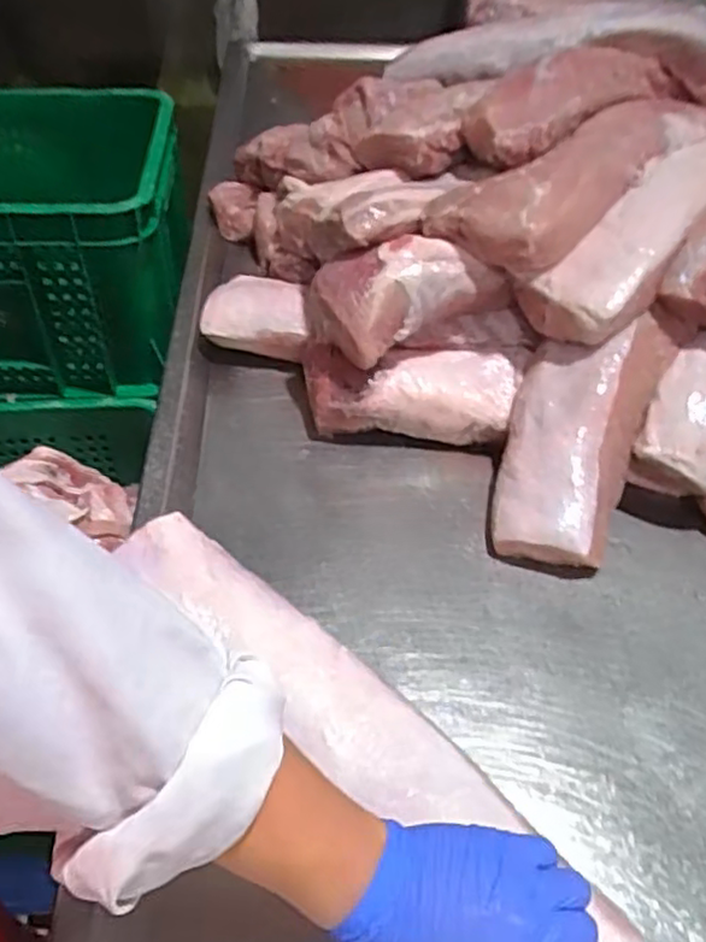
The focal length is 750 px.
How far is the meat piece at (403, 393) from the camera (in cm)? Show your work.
Endpoints: (304, 378), (519, 385)
Physical span ≈ 23.0 cm
Span in pixels = √((519 - 304)² + (385 - 378)²) = 215 px
Distance from the camera = focal length × physical span / span in pixels = 750 × 23.0 / 215 = 80.2 cm
